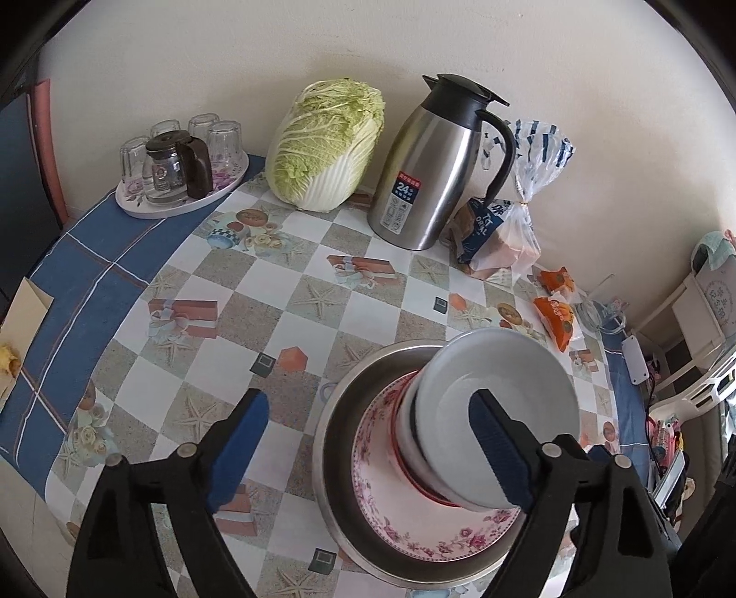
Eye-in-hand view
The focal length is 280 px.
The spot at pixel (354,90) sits 28 cm from the camera.
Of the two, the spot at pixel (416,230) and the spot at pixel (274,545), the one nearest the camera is the spot at pixel (274,545).
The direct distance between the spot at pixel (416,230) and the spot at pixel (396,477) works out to 33 cm.
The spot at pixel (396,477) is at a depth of 21 cm.
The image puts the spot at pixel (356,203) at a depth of 47 cm.
